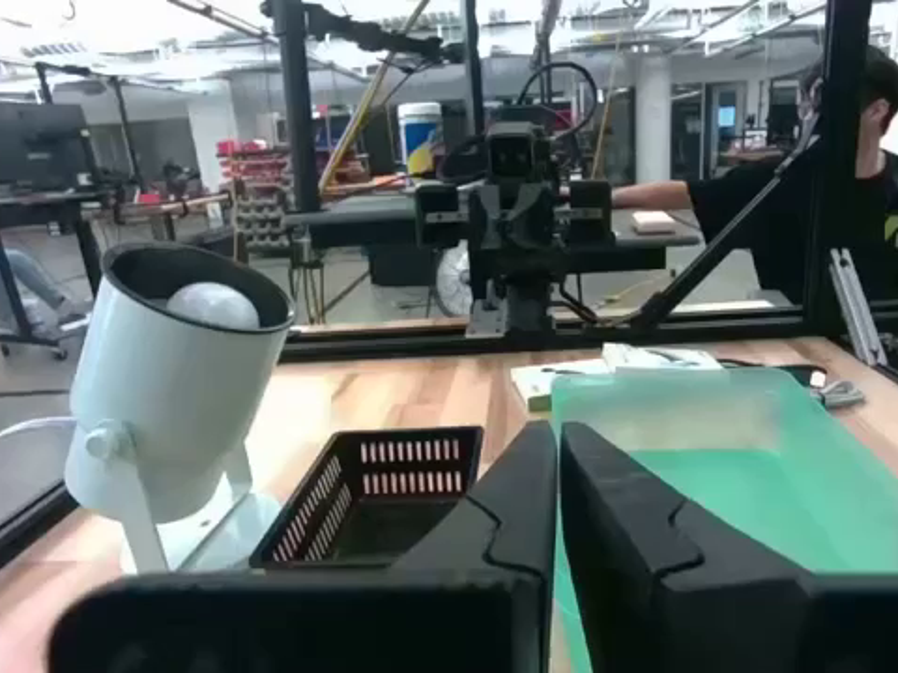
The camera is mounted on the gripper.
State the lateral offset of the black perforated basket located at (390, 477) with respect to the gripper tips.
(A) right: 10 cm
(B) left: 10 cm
B

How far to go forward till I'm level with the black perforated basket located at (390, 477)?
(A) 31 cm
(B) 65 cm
A

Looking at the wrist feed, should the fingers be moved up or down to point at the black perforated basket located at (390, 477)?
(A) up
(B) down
B

